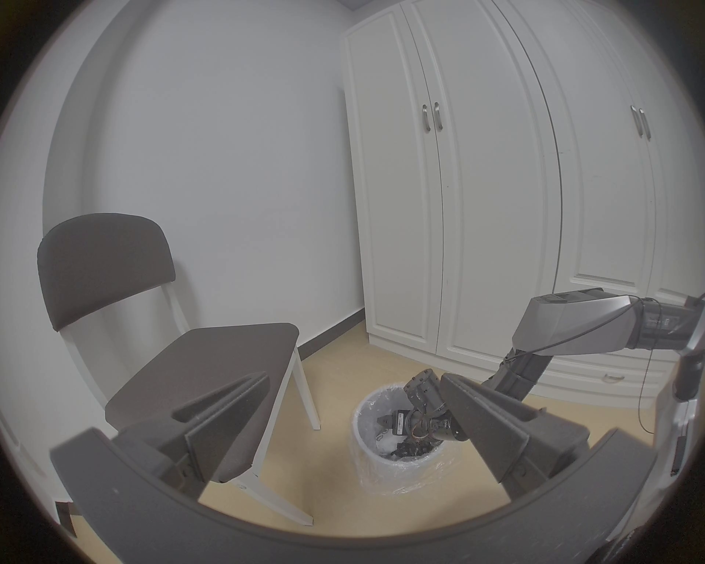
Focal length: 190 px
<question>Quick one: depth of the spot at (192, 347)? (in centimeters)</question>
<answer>roughly 37.2 centimeters</answer>
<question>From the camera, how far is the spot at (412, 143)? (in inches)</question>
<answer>roughly 23.8 inches</answer>
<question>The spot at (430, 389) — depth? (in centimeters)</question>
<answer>roughly 26.3 centimeters</answer>
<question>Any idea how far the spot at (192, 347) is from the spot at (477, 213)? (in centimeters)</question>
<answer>roughly 92.0 centimeters</answer>
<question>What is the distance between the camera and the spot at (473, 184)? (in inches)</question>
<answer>roughly 20.7 inches</answer>
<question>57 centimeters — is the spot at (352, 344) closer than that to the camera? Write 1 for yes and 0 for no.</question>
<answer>0</answer>
